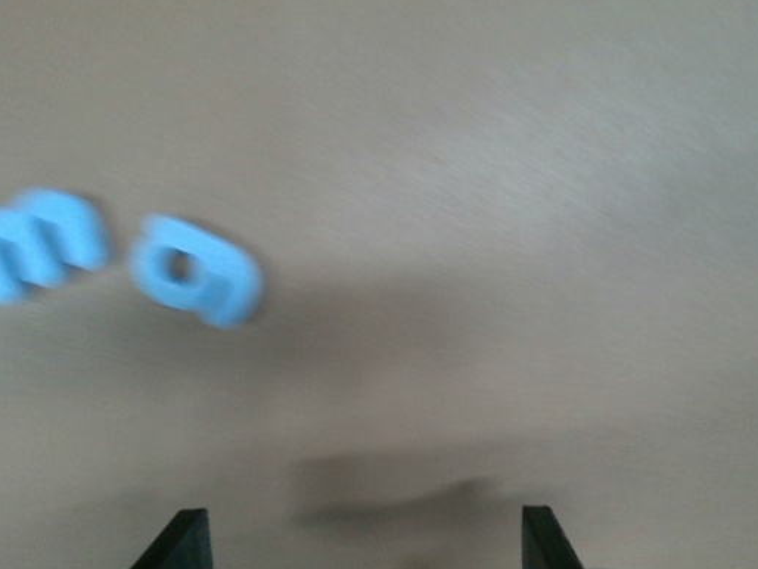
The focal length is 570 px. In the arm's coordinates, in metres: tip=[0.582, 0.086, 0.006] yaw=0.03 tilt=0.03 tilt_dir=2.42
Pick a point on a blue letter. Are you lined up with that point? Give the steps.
Blue letter: at (220, 286)
Spot straight below the gripper: (368, 503)
Gap right in the picture ≈ -0.041 m
Gap up in the picture ≈ 0.067 m
Picture right, in the arm's axes = (cos(yaw), sin(yaw)) = (cos(0.03), sin(0.03)) = (1.000, 0.030)
Picture up, in the arm's axes = (-sin(yaw), cos(yaw)) = (-0.030, 1.000)
Move = gap right × picture right + gap up × picture up = -0.041 × (1.000, 0.030) + 0.067 × (-0.030, 1.000) = (-0.043, 0.066) m
New position = tip + move = (0.582, 0.086) + (-0.043, 0.066) = (0.539, 0.152) m
Length of the move = √((-0.043)² + 0.066²) = 0.079 m
Lined up (within 0.02 m)? 0.079 ≥ 0.02, so no
